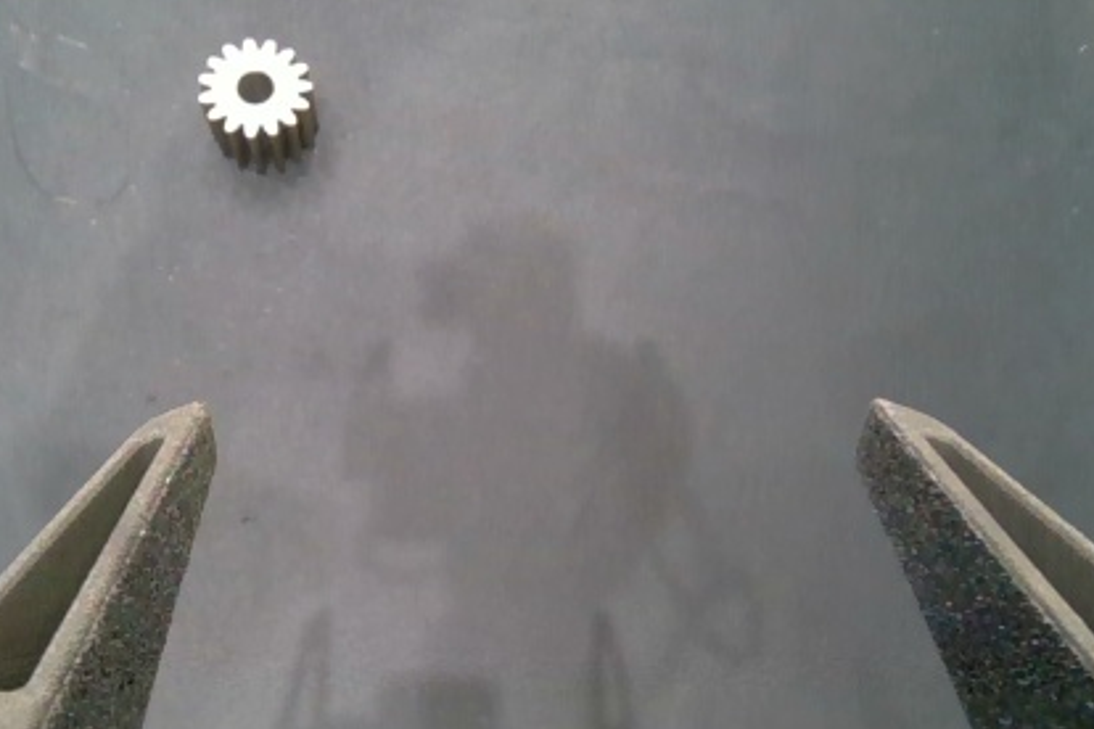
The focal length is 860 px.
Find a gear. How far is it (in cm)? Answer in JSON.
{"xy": [255, 83], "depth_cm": 32.9}
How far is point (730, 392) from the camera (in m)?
0.337
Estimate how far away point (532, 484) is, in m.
0.325
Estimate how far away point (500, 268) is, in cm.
34.2
